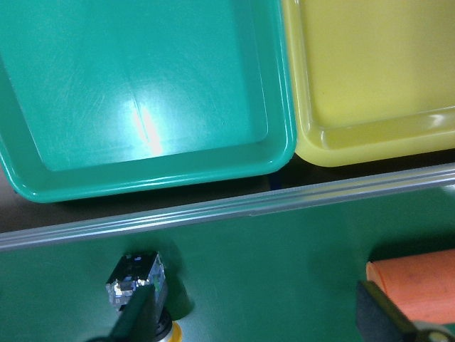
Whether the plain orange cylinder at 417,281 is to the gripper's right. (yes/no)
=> Yes.
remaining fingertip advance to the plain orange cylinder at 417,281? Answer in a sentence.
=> The gripper's remaining advance to be level with the plain orange cylinder at 417,281 is 54 mm.
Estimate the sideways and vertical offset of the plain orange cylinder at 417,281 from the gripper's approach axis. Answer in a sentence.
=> Aligning the claw with the plain orange cylinder at 417,281 in gripper coordinates takes 111 mm to the right and 21 mm down.
